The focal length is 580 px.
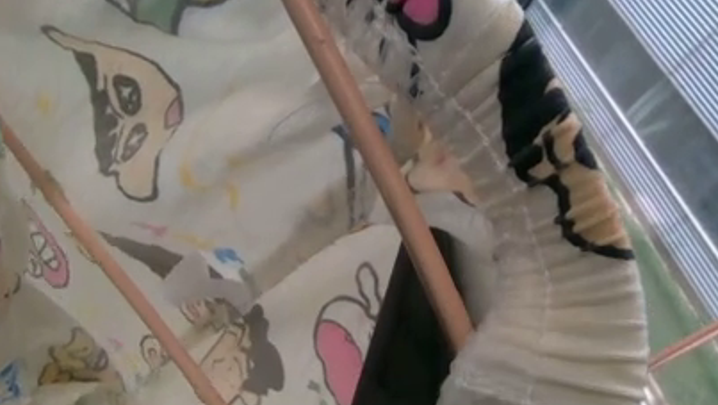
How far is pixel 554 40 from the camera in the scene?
1.45 meters

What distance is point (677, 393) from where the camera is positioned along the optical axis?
1157mm

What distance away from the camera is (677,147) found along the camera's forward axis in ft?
3.88

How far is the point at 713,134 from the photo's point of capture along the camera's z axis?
1.13m

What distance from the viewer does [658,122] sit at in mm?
1223

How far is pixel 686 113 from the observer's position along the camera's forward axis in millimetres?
1173

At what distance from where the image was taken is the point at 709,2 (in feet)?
3.77

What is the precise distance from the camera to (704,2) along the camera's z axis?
115.8cm

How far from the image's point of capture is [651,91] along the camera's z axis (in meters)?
1.24
